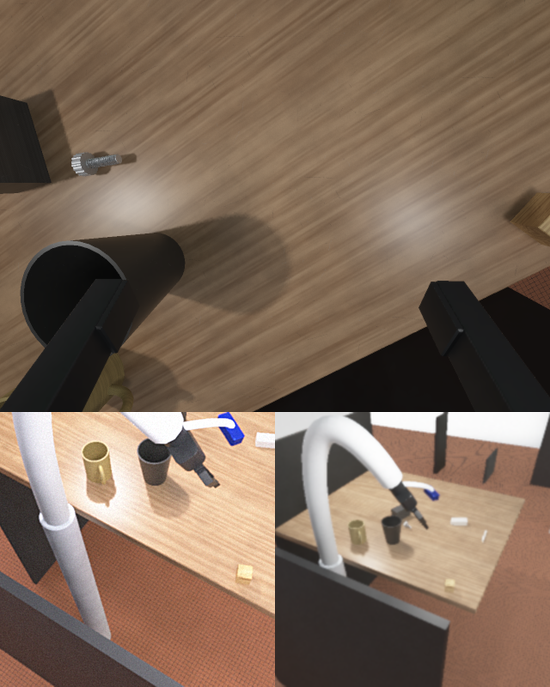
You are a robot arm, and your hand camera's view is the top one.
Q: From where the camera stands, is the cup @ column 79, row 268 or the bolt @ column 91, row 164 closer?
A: The cup
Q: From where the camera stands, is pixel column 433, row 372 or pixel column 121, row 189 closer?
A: Pixel column 121, row 189
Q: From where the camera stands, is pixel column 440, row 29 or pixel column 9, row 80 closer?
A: Pixel column 440, row 29
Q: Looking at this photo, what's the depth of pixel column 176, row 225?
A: Roughly 295 mm
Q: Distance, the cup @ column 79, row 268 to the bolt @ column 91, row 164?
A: Roughly 107 mm
